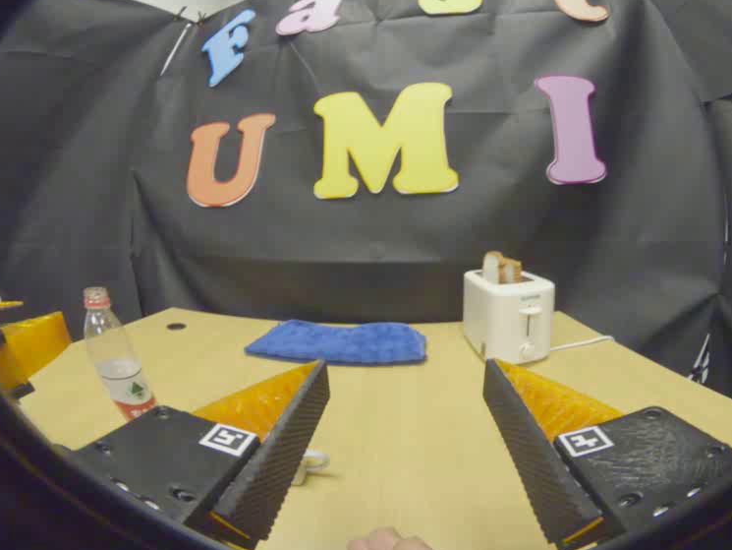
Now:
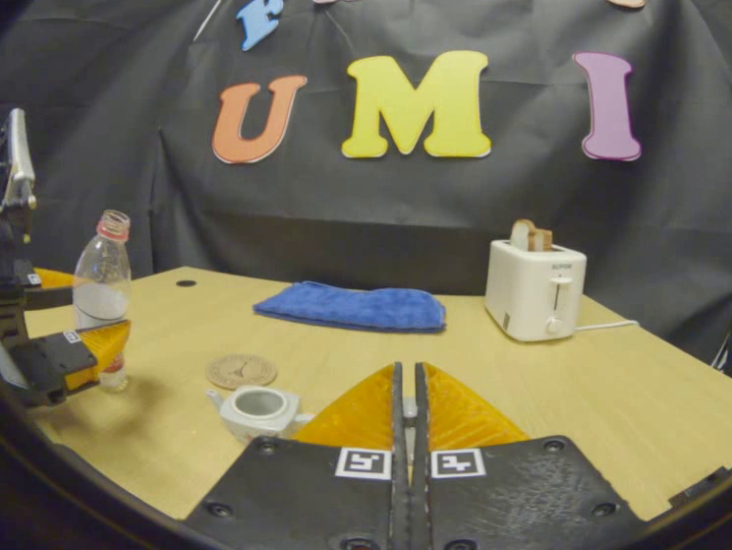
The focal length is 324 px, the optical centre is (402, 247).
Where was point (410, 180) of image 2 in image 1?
[381, 218]
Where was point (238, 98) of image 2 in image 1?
[208, 139]
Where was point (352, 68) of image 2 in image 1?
[318, 106]
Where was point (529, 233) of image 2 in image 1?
[499, 265]
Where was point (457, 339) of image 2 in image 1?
[438, 368]
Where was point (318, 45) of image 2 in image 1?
[284, 81]
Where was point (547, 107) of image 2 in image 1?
[511, 136]
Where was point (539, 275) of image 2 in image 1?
[510, 307]
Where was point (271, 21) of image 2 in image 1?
[236, 54]
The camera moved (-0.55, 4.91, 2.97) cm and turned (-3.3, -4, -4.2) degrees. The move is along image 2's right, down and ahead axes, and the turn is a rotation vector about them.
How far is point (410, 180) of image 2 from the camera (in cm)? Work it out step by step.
Match in image 1: (381, 218)
Lens distortion: too large to triangulate
Depth by eye ≈ 75.8 cm
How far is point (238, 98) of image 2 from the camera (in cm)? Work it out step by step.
Match in image 1: (208, 139)
Lens distortion: too large to triangulate
Depth by eye ≈ 82.8 cm
